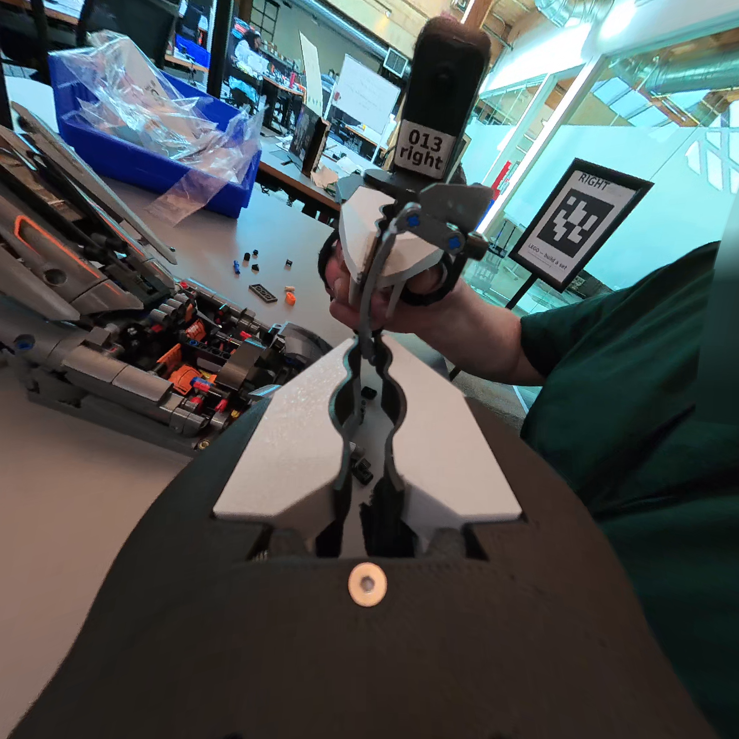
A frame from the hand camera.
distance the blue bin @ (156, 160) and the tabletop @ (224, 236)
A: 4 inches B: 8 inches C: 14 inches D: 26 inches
A
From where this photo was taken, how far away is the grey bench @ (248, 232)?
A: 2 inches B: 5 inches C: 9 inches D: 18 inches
D
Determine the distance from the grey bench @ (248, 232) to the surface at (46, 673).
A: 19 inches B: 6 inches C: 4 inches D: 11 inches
A
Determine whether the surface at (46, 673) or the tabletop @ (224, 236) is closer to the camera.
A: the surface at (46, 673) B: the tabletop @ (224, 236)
A
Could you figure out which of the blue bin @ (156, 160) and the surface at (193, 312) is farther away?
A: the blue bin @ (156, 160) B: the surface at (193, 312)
A
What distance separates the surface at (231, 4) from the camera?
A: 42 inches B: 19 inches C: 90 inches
A
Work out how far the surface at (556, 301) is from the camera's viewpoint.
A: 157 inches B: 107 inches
A
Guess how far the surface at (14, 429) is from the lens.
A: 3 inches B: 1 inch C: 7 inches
C
